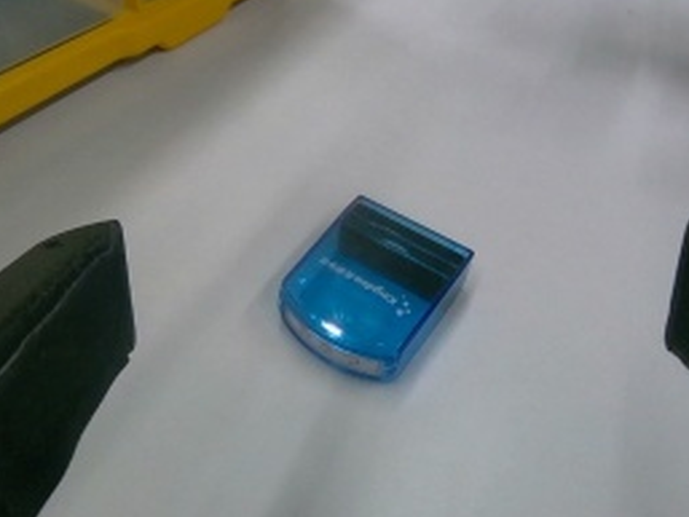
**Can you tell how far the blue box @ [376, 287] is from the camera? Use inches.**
about 7.9 in

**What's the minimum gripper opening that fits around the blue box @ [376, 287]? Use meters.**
about 0.050 m

